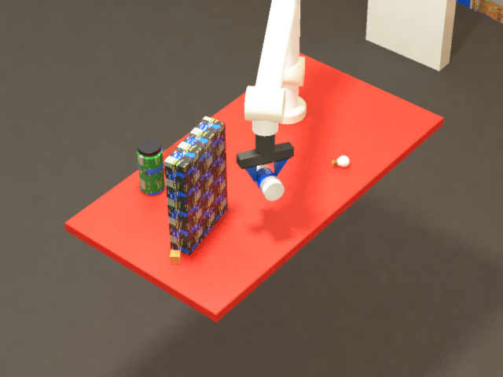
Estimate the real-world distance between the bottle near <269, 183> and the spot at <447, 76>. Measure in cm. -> 229 centimeters
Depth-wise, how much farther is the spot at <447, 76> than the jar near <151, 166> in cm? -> 194 centimeters
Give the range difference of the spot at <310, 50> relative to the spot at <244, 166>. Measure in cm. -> 227 centimeters
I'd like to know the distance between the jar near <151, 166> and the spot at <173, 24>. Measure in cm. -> 235 centimeters
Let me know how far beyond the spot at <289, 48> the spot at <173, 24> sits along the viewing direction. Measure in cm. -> 210 centimeters
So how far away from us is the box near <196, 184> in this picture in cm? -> 306 centimeters
